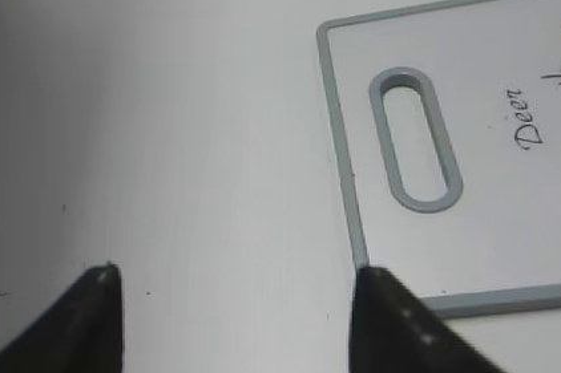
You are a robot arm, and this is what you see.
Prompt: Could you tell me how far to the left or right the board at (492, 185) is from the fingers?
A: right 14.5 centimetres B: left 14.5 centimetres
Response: A

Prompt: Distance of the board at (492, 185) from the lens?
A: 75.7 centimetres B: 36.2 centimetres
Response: B

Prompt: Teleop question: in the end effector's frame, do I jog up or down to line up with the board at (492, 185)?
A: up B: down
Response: B

